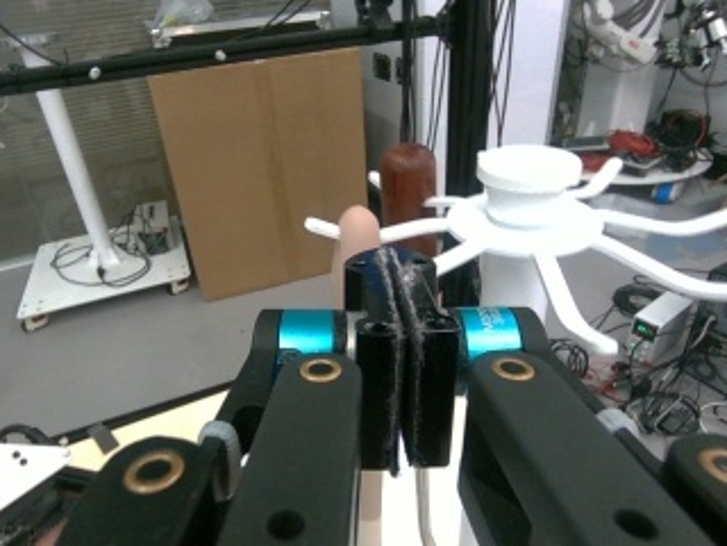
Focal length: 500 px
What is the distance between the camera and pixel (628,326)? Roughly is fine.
~176 cm

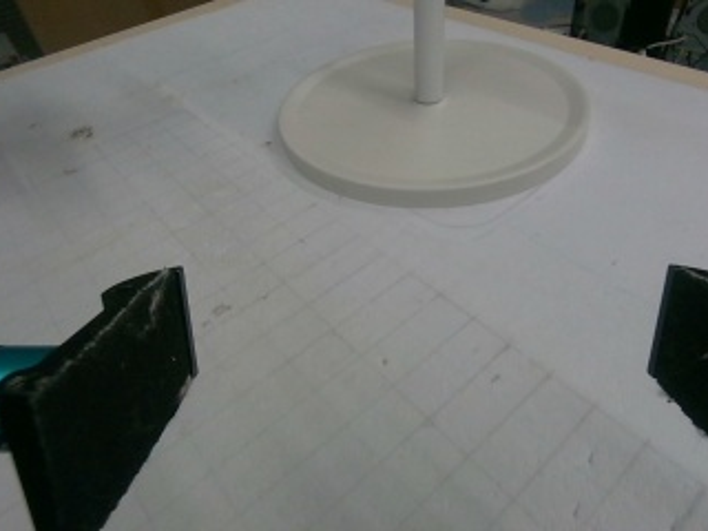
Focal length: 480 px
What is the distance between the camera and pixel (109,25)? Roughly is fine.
~163 cm

